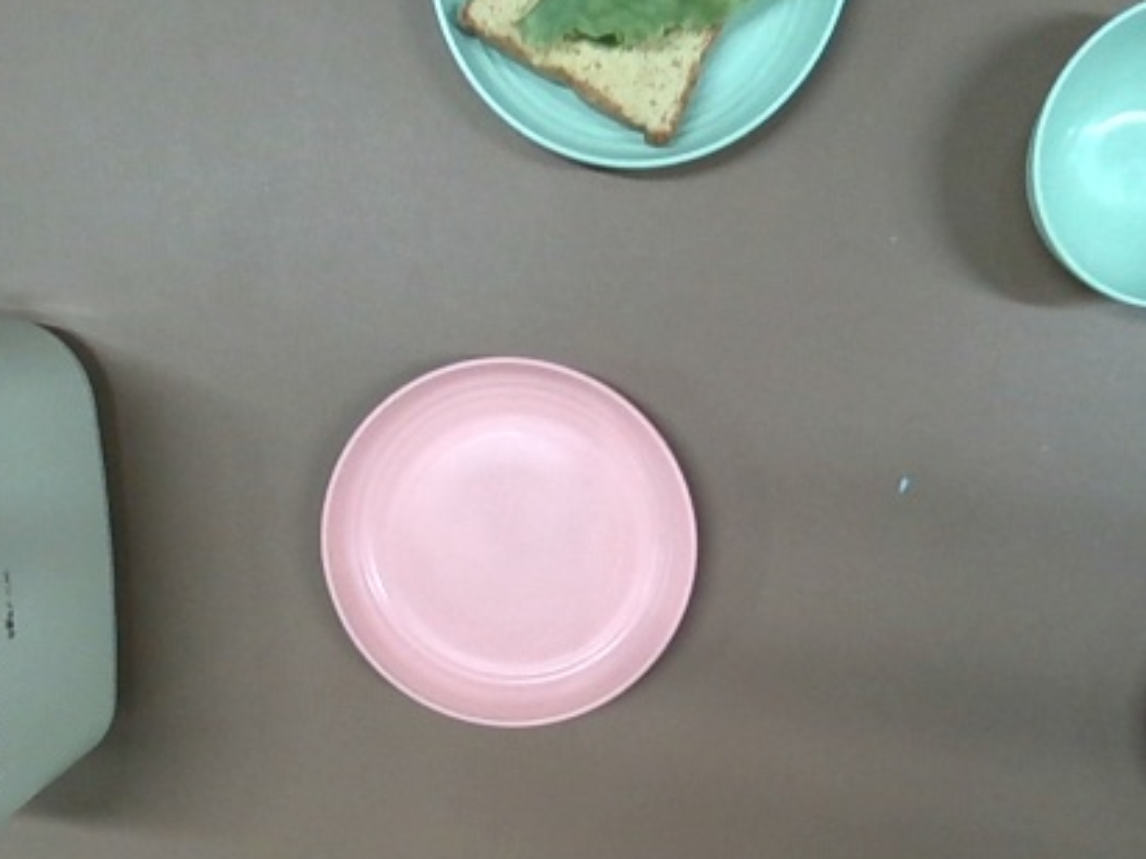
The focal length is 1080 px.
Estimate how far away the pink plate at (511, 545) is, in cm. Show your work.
Actual span ≈ 20.2 cm
Edges: (322, 542), (698, 542)
Span in pixels = 698 - 322 = 376 px
Distance from the camera = focal length · actual span / span in pixels = 1080 · 20.2 / 376 = 58.0 cm
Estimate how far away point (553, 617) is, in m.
0.597
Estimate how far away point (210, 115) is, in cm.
54.8
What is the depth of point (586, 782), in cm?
61.8
